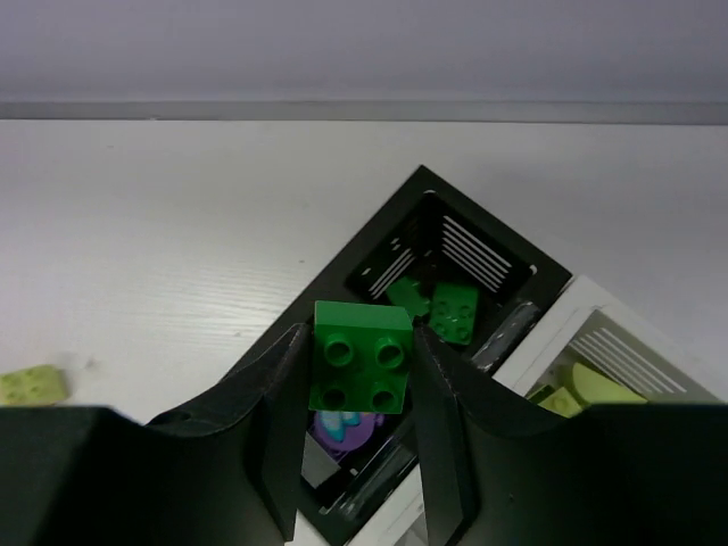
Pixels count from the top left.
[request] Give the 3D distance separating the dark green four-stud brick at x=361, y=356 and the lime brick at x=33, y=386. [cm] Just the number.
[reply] 36.7
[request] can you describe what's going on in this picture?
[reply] a black gripper is holding a green four-stud toy brick above a black bin with more pieces in it, next to a white bin on a pale surface.
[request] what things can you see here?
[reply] a black gripper, green toy bricks, a black bin, a white bin, some yellow-green pieces and a purple and blue item.
